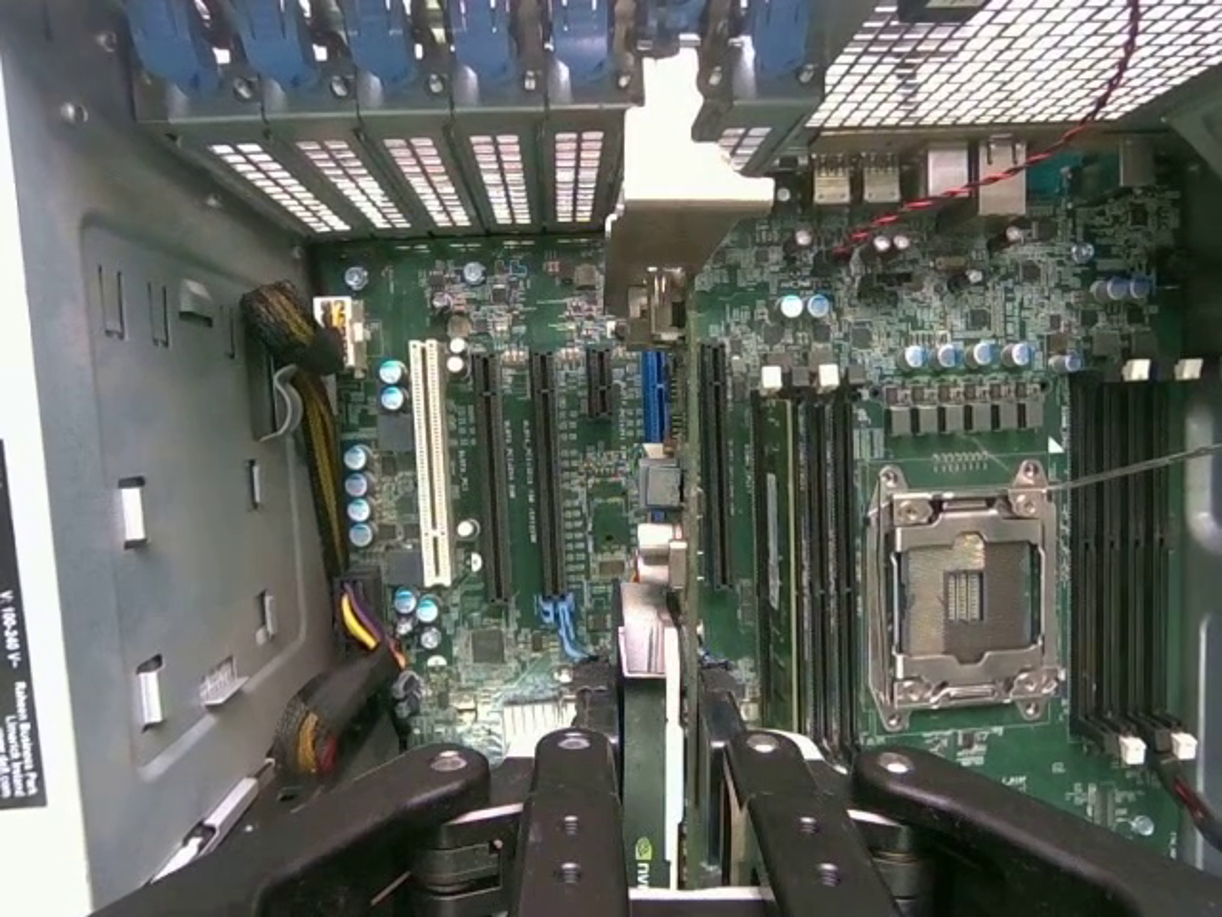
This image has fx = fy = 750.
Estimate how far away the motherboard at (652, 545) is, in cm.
28.6
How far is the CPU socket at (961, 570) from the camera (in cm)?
28.7
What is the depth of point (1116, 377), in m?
0.271
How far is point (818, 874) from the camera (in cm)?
8.0
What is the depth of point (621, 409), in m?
0.275
